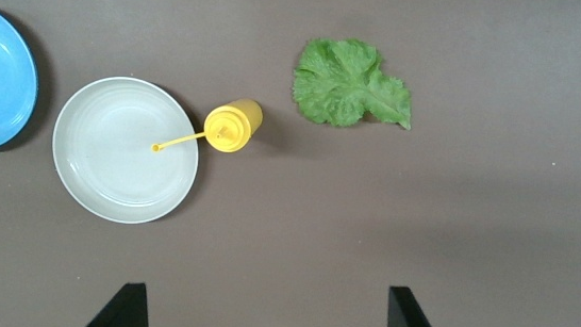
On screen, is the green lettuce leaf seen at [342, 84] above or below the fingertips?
above
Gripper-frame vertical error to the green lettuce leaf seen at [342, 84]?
95 mm up
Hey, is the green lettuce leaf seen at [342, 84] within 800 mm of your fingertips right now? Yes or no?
yes
